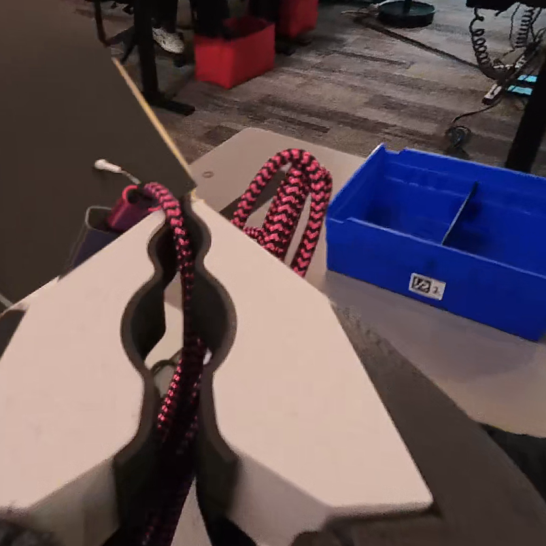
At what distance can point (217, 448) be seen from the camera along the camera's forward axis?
7.1cm

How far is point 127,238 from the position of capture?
0.111 m

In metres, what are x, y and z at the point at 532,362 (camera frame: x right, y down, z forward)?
(0.283, 0.101, 0.667)

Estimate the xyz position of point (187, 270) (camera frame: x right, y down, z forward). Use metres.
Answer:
(-0.022, -0.001, 0.124)

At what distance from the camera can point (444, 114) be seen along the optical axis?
278.6cm

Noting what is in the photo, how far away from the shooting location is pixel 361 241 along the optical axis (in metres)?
0.706

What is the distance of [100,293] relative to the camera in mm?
95

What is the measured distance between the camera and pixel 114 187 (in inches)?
21.50

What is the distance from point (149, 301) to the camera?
0.098m

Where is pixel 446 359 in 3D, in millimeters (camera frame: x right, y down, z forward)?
(190, 99, 661)

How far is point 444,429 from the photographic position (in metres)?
0.079

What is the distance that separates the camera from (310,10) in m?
3.668
